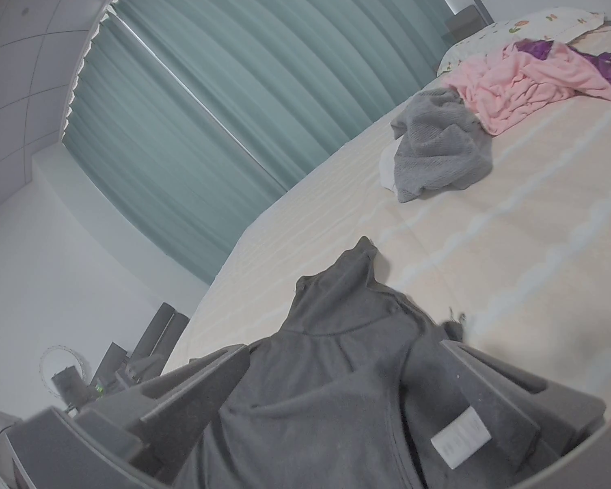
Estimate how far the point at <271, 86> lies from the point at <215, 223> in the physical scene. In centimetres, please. 123.6 cm
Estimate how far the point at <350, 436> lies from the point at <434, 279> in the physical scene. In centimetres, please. 14.5 cm
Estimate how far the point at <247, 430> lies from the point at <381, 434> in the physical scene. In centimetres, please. 16.7 cm
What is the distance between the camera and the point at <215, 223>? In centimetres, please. Approximately 188.8 cm.
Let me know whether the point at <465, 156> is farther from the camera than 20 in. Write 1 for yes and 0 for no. 0
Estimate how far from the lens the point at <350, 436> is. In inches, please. I'd say 4.7 in.
